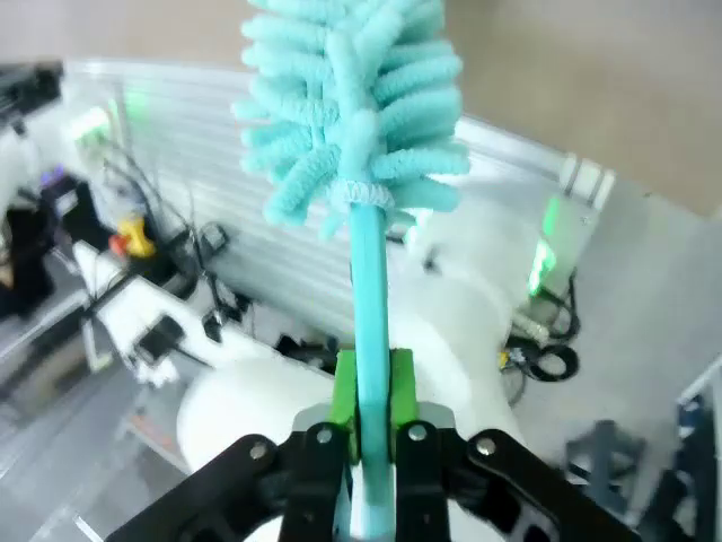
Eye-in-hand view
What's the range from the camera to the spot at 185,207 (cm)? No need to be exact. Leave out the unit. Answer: 73
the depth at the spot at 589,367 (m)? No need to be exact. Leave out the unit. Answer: 1.44
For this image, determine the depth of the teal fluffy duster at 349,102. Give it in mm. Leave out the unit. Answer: 103
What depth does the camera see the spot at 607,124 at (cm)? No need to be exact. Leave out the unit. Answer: 24
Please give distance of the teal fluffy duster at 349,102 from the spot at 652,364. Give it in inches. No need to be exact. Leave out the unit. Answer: 66
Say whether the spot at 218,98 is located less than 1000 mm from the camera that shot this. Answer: Yes
